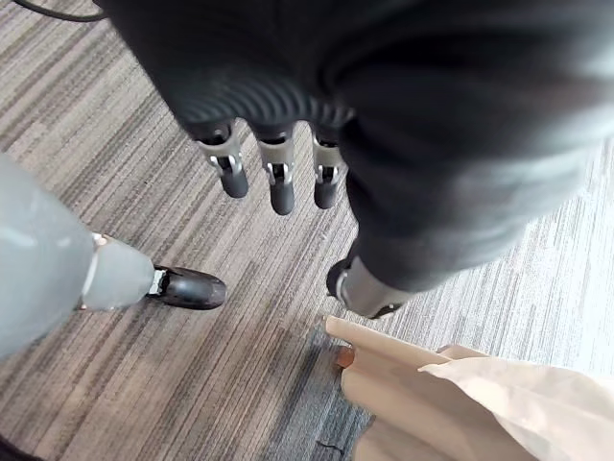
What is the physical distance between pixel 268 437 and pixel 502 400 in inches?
16.85

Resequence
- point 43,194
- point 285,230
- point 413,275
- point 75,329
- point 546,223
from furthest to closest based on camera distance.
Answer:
point 546,223, point 285,230, point 75,329, point 43,194, point 413,275

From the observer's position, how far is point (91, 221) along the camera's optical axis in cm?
47.5

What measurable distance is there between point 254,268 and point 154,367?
0.23 m

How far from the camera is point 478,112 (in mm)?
43

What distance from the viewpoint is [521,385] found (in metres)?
0.28

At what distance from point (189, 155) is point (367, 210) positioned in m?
0.56

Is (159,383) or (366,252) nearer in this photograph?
(366,252)

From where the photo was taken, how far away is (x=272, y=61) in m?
0.06

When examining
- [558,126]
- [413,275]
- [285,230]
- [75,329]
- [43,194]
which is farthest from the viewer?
[285,230]

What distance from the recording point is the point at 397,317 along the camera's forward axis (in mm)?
695

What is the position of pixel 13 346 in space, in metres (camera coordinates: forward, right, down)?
(0.134, -0.141, 0.049)

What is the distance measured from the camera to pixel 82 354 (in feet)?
1.47

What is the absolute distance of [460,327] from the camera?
0.78 m

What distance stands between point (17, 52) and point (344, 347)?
30.68 inches

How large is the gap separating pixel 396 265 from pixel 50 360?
0.57 meters

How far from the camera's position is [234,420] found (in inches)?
20.37

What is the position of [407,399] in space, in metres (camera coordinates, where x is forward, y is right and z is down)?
(0.377, 0.120, 0.205)

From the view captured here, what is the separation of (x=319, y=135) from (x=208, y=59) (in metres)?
0.08

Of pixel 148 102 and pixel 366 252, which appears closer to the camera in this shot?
pixel 366 252

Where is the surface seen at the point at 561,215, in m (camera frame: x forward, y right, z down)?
(1.059, 0.906, -0.094)

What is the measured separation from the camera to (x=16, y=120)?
1.480 feet

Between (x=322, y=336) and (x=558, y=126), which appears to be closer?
(x=558, y=126)
